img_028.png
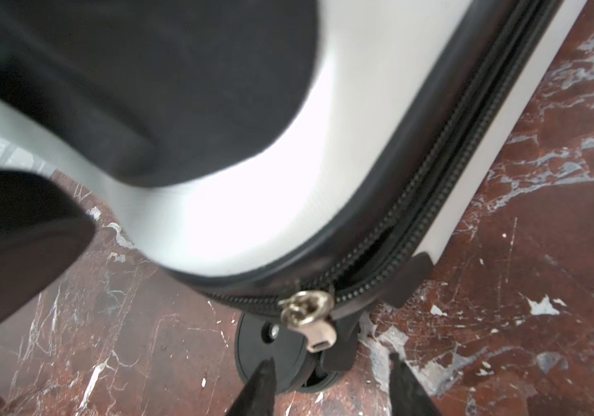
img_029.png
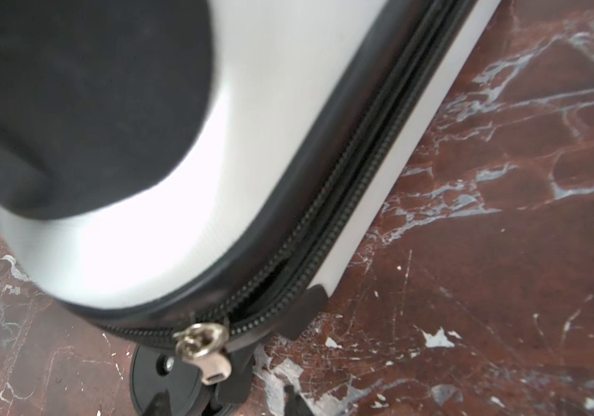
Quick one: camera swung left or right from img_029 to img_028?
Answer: left
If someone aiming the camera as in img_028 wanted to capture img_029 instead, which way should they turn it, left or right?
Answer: right
